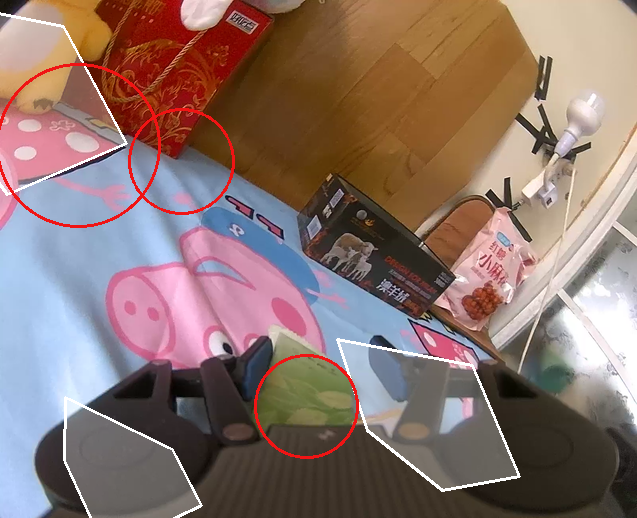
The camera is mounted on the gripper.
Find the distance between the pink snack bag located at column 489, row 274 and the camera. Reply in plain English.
Roughly 497 mm.

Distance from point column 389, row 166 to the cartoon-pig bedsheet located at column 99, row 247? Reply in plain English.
Roughly 427 mm.

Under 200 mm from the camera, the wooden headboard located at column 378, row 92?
No

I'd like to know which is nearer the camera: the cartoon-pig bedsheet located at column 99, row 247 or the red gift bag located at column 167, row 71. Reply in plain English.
It's the cartoon-pig bedsheet.

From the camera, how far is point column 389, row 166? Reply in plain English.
454 mm.

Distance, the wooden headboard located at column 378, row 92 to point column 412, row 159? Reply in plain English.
About 126 mm apart.

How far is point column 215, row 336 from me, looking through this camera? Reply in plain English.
151 mm, roughly.

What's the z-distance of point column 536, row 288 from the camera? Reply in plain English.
670 mm from the camera.

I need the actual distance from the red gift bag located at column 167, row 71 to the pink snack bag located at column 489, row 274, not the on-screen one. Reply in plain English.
Looks like 588 mm.

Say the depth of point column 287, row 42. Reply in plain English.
316 mm, roughly.

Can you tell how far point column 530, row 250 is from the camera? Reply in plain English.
Looks like 538 mm.

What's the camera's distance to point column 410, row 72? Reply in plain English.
Estimated at 356 mm.

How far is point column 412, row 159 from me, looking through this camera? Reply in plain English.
The camera is 446 mm from point column 412, row 159.

